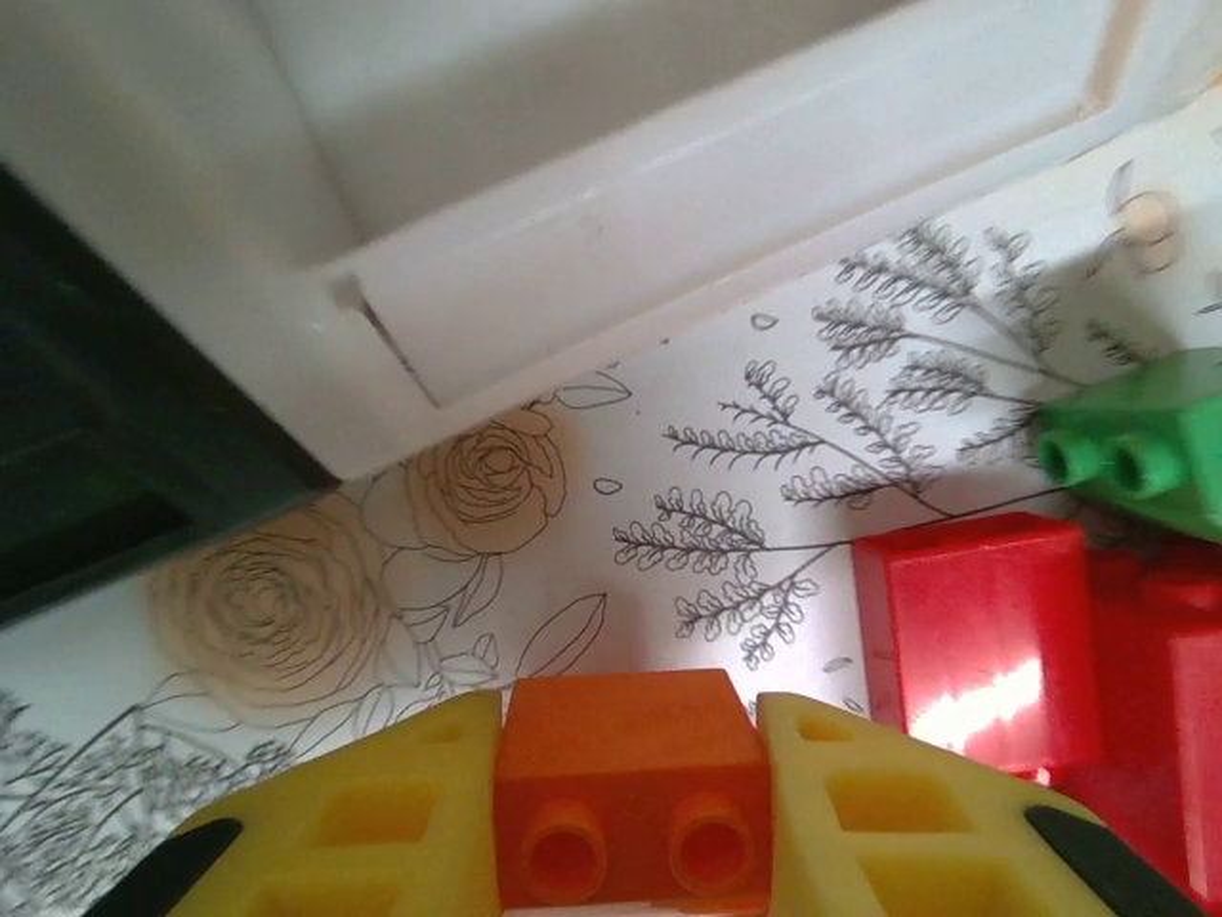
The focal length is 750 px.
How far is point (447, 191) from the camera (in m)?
0.117
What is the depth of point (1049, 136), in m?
0.092
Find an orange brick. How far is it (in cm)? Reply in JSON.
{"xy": [621, 736], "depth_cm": 8.5}
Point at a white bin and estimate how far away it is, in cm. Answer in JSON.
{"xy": [669, 191], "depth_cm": 8.1}
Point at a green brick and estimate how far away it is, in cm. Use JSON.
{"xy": [1146, 449], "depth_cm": 10.1}
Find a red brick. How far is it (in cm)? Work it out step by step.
Position in the image: (976, 640)
Endpoints: (891, 657), (1093, 640)
Size in pixels = sqrt((1093 - 891)^2 + (657 - 640)^2) = 203 px
True size: about 3.1 cm
Distance = focal length * true size / size in pixels = 750 * 3.1 / 203 = 11.5 cm
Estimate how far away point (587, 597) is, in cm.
12.6
